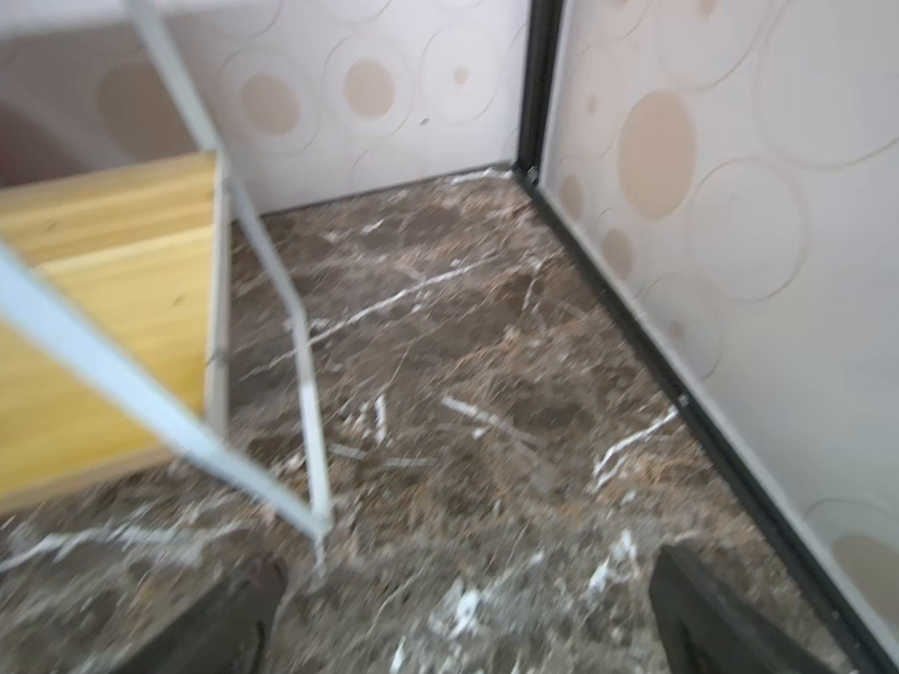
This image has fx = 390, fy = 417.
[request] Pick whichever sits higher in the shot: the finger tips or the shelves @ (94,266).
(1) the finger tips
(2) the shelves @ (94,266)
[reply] 2
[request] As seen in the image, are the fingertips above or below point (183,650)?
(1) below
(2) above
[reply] 2
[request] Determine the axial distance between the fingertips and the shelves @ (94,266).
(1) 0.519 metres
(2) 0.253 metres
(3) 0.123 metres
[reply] 3
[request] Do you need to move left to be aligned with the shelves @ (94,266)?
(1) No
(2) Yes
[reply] 2
